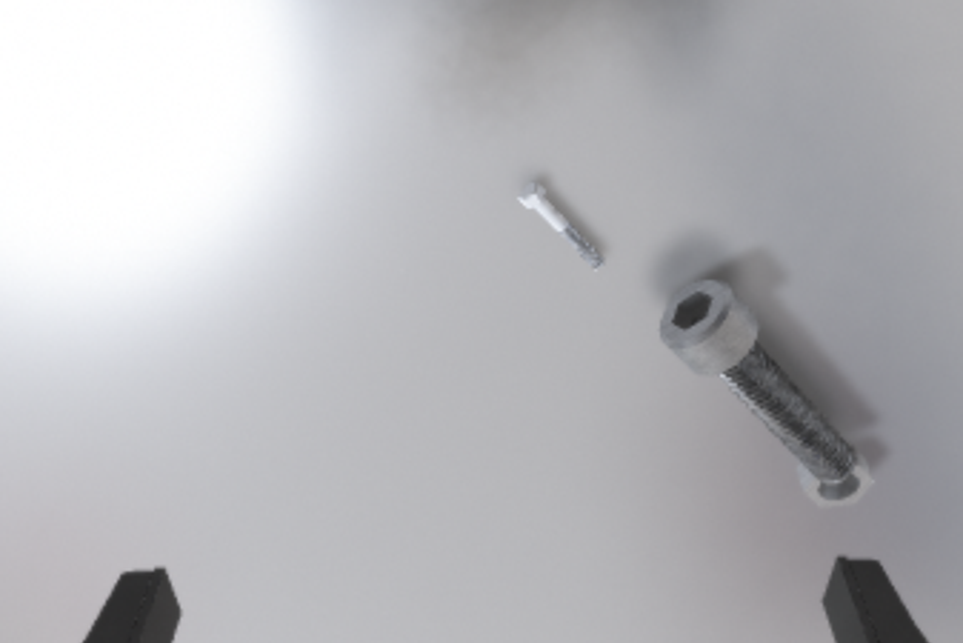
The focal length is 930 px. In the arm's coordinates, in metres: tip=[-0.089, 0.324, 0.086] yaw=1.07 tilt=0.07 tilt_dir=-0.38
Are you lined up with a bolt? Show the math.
Bolt: at (558, 224)
Spot straight below the gripper: (497, 252)
Error right in the picture ~ 0.013 m
Error up in the picture ~ 0.010 m
Picture right, in the arm's axes = (cos(yaw), sin(yaw)) = (cos(1.07), sin(1.07)) = (0.480, 0.877)
Picture up, in the arm's axes = (-sin(yaw), cos(yaw)) = (-0.877, 0.480)
Move = error right * picture right + error up * picture up = 0.013 * (0.480, 0.877) + 0.010 * (-0.877, 0.480) = (-0.003, 0.016) m
Target = tip + move = (-0.089, 0.324) + (-0.003, 0.016) = (-0.092, 0.340) m
Distance to move = sqrt((-0.003)**2 + 0.016**2) = 0.016 m
Lined up (within 0.02 m)? 0.016 < 0.02, so yes
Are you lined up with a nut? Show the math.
Nut: at (838, 490)
Spot straight below the gripper: (497, 252)
Error right in the picture ~ 0.091 m
Error up in the picture ~ -0.075 m
Picture right, in the arm's axes = (cos(yaw), sin(yaw)) = (cos(1.07), sin(1.07)) = (0.480, 0.877)
Picture up, in the arm's axes = (-sin(yaw), cos(yaw)) = (-0.877, 0.480)
Move = error right * picture right + error up * picture up = 0.091 * (0.480, 0.877) + (-0.075) * (-0.877, 0.480) = (0.109, 0.044) m
Target = tip + move = (-0.089, 0.324) + (0.109, 0.044) = (0.020, 0.368) m
Distance to move = sqrt(0.109**2 + 0.044**2) = 0.118 m
Lined up (within 0.02 m)? 0.118 >= 0.02, so no
